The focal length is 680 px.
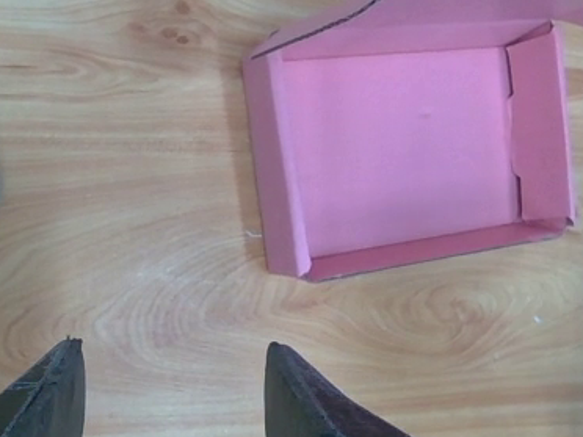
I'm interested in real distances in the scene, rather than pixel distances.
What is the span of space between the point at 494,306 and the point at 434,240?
0.045 m

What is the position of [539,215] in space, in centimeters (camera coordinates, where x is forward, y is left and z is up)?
(30.3, -10.1, 0.0)

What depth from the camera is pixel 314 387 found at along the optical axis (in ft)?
0.381

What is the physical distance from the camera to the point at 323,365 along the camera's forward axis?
268 millimetres

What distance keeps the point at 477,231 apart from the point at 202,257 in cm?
12.4

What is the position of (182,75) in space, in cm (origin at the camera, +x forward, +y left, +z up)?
(24.4, 4.0, 5.1)

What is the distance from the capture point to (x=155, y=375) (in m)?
0.235

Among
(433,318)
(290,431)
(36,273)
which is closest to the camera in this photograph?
(290,431)

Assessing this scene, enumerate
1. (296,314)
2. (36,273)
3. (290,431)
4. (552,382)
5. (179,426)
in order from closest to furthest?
(290,431), (36,273), (179,426), (296,314), (552,382)

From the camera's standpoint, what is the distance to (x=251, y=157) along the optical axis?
0.256m

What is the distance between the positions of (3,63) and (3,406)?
152 millimetres

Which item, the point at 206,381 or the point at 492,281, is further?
the point at 492,281

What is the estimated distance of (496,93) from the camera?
310 millimetres

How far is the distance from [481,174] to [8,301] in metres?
0.201

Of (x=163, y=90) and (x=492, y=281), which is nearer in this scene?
(x=163, y=90)

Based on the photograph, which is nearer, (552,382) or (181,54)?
(181,54)

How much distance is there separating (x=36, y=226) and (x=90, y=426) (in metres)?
0.072

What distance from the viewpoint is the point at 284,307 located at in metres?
0.260

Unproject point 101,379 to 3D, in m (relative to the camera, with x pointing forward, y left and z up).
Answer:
(0.226, 0.066, -0.056)

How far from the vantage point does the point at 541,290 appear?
12.62 inches

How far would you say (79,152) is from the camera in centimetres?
22.5

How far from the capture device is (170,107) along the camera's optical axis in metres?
0.241

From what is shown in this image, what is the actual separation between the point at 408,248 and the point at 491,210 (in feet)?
0.163
